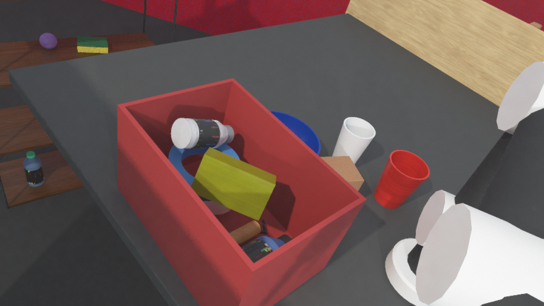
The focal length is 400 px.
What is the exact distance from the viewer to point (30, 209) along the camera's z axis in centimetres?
163.4

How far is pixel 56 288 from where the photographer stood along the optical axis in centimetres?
143.1

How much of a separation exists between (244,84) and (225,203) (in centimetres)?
49.5

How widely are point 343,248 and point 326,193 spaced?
154 mm

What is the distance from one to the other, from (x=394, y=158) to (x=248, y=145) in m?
0.29

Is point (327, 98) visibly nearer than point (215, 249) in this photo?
No

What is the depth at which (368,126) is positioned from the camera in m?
0.79

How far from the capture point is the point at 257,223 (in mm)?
631

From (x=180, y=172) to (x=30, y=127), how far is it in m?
1.28

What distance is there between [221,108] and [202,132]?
0.12 m

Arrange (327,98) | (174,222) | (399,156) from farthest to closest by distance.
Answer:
(327,98) > (399,156) > (174,222)

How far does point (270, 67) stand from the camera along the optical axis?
1.07m

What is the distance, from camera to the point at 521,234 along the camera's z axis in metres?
0.30

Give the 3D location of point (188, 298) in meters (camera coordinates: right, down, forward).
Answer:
(-0.115, 0.199, 0.545)

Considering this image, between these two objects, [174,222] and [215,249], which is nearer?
[215,249]

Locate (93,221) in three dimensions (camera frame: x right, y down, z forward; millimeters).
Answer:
(-748, 287, 1667)

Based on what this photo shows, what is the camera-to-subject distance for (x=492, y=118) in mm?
1181

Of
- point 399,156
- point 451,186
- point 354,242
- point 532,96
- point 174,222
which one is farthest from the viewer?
point 451,186

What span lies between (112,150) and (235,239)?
0.946 feet

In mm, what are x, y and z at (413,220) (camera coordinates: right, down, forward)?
(275, 131, 773)

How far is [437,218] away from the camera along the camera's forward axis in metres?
0.56

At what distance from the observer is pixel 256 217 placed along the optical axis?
54.5cm

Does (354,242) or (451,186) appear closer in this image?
(354,242)
